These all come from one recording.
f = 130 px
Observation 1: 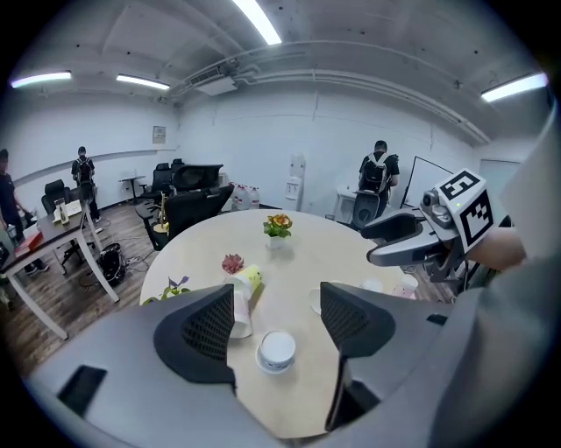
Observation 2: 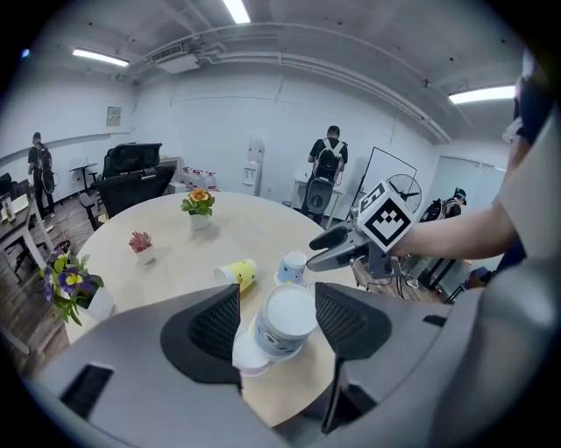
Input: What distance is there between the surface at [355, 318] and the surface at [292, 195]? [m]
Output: 2.54
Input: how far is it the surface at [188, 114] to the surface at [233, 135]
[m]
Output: 1.31
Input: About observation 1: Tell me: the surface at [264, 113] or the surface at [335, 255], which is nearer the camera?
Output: surface at [335, 255]
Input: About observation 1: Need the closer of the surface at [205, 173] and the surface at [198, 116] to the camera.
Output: surface at [205, 173]
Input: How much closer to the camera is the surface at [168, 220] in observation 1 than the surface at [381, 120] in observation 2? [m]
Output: 1.28
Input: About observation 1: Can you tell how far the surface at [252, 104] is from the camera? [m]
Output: 2.44
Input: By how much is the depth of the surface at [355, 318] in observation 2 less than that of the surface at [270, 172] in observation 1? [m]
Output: 2.75
